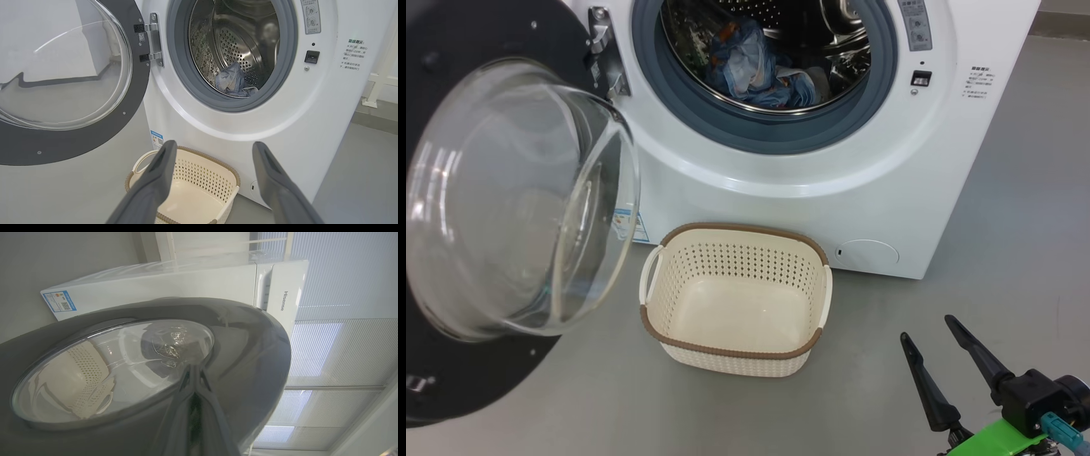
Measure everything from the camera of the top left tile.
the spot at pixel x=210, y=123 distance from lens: 53 cm
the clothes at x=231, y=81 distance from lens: 58 cm
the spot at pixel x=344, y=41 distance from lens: 28 cm
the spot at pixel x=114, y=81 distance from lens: 47 cm
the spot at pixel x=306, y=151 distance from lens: 38 cm
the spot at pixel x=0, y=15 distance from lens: 30 cm
